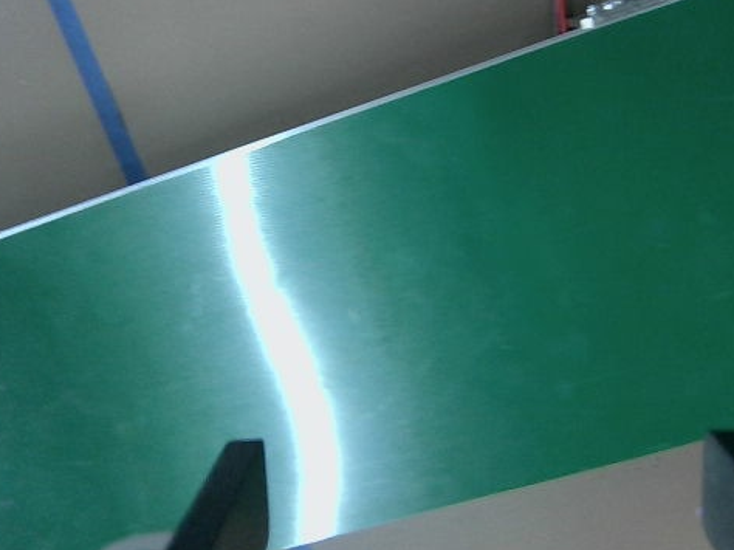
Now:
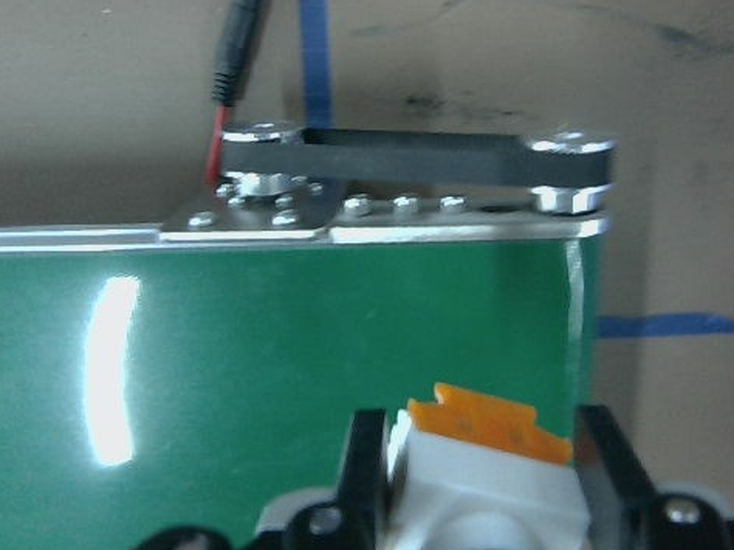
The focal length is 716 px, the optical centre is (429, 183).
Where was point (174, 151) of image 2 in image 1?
[517, 11]
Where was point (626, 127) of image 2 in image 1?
out of view
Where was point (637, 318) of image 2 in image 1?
out of view
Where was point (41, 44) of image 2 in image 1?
out of view
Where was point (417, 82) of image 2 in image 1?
out of view
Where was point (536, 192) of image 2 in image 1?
out of view
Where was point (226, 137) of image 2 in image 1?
out of view
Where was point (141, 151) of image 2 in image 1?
[490, 20]
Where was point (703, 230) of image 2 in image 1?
out of view
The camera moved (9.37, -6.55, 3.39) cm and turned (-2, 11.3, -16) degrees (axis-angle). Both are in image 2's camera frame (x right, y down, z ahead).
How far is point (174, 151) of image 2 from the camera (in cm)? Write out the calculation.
Same point in image 1: (517, 11)
Lens distortion: small
With the camera's turn undone = (517, 11) rotated by (2, -11.3, 16) degrees = (425, -2)
Parallax in x = 425 − 174 = 251 px
Pixels from centre = 425 − 429 = -4 px
Depth = (focal length × move right − pixels from centre × move ahead) ÷ parallax = (716 × 9.37 − (-4) × 3.39) ÷ 251 = (6708.92 − (-13.56)) ÷ 251 = 6722.48 ÷ 251 = 26.8 cm
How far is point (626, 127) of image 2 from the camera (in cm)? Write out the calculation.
Same point in image 1: out of view, so can't triangulate
Depth by eye ≈ 27.1 cm
